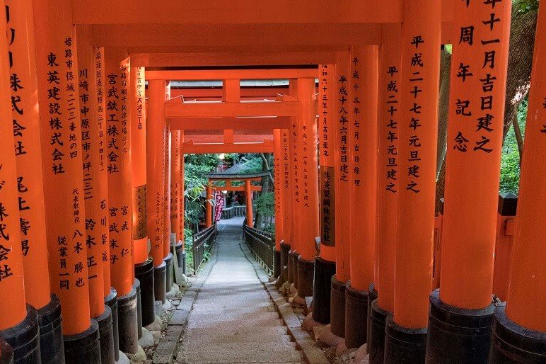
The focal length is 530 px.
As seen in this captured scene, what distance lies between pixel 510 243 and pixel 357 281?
2101mm

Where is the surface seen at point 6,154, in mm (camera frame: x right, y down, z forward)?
(-1464, -149, 2875)

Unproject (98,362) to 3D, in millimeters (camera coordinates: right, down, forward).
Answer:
(-1383, 1433, 4142)

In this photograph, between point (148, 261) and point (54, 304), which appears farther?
point (148, 261)

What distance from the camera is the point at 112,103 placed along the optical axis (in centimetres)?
594

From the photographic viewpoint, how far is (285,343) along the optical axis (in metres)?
6.97

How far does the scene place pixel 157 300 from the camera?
8461mm

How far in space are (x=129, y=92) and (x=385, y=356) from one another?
4344 mm

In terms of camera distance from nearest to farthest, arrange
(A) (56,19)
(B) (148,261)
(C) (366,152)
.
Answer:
1. (A) (56,19)
2. (C) (366,152)
3. (B) (148,261)

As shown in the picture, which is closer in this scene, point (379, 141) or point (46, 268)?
point (46, 268)

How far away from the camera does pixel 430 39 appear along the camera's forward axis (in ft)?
13.1

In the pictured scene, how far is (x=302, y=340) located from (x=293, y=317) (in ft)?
4.86

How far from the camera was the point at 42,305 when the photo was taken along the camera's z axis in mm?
3464

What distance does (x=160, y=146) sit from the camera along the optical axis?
10045 mm

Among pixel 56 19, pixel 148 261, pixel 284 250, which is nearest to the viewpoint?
pixel 56 19

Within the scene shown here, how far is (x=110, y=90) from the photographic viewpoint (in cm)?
598

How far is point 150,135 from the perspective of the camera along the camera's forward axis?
9.99 meters

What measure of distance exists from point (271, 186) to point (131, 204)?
1770cm

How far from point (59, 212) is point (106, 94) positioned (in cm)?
242

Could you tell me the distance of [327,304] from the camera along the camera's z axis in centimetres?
713

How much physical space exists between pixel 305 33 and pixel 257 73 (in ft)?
16.1

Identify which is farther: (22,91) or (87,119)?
(87,119)

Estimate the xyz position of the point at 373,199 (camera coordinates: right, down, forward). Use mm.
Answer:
(1056, 185, 5646)
